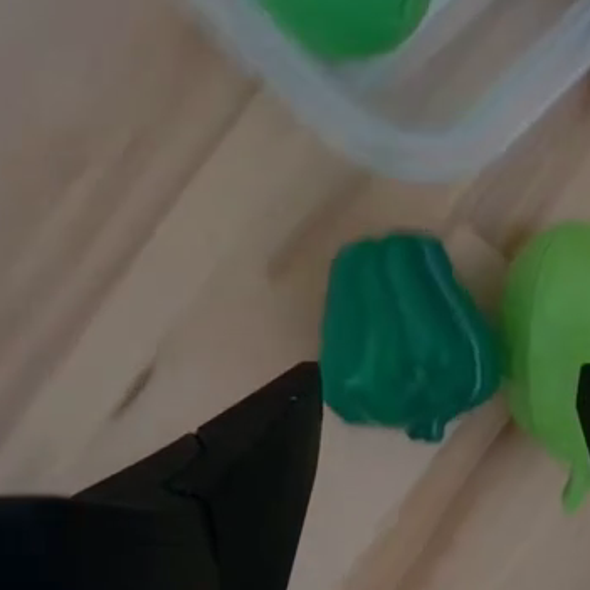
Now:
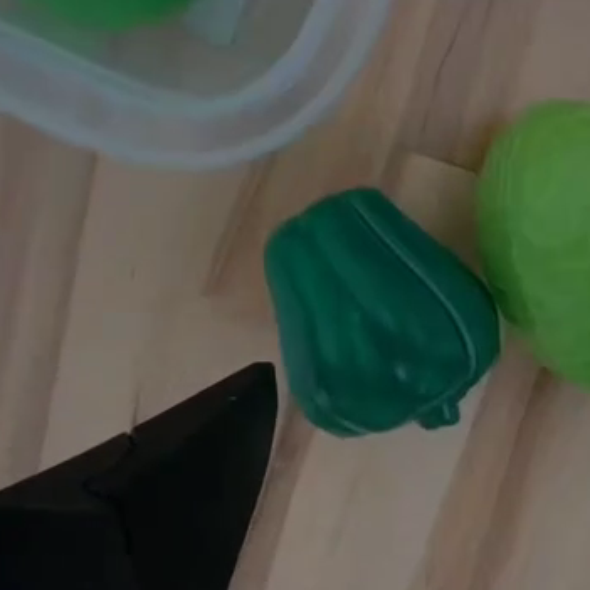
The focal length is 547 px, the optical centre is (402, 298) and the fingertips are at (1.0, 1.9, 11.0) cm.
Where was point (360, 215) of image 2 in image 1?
[424, 256]
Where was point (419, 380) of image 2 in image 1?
[433, 391]
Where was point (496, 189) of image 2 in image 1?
[530, 268]
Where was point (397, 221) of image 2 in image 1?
[452, 266]
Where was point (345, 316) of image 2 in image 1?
[393, 324]
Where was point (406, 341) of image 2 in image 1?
[434, 358]
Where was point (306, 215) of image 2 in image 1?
[385, 241]
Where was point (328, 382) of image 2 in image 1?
[363, 371]
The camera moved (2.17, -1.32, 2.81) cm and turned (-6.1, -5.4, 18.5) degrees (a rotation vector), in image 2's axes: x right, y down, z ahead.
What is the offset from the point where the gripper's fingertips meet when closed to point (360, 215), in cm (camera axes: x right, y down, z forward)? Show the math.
Match in image 1: (424, 256)
Lens distortion: small
Corrected for the turn = (424, 256) rotated by (6.1, 5.4, -18.5) degrees = (452, 184)
Shift in x = 452 − 360 = 92 px
Pixels from centre = 452 − 402 = 50 px
Depth = (focal length × move right − pixels from centre × move ahead) / shift = (547 × 2.17 − 50 × 2.81) / 92 = (1186.99 − 140.5) / 92 = 1046.49 / 92 = 11.4 cm
Right of the camera = (x − centre x) × depth / focal length = (360 − 402) × 11.4 / 547 = -0.9 cm
Down from the camera = (y − centre y) × depth / focal length = (215 − 298) × 11.4 / 547 = -1.7 cm
From the fingertips = (right, down, depth) − fingertips = (-0.9, -1.7, 11.4) − (1.0, 1.9, 11.0) = (-1.9, -3.6, 0.4) cm
Between the fingers? no
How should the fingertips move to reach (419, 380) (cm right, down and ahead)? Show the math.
Match in image 1: (433, 391)
Lens distortion: small
Corrected for the turn = (433, 391) rotated by (6.1, 5.4, -18.5) degrees = (502, 311)
Shift in x = 502 − 419 = 83 px
Pixels from centre = 502 − 402 = 100 px
Depth = (focal length × move right − pixels from centre × move ahead) / shift = (547 × 2.17 − 100 × 2.81) / 83 = (1186.99 − 281) / 83 = 905.99 / 83 = 10.9 cm
Right of the camera = (x − centre x) × depth / focal length = (419 − 402) × 10.9 / 547 = 0.3 cm
Down from the camera = (y − centre y) × depth / focal length = (380 − 298) × 10.9 / 547 = 1.6 cm
From the fingertips = (right, down, depth) − fingertips = (0.3, 1.6, 10.9) − (1.0, 1.9, 11.0) = (-0.7, -0.3, -0.1) cm
Between the fingers? yes
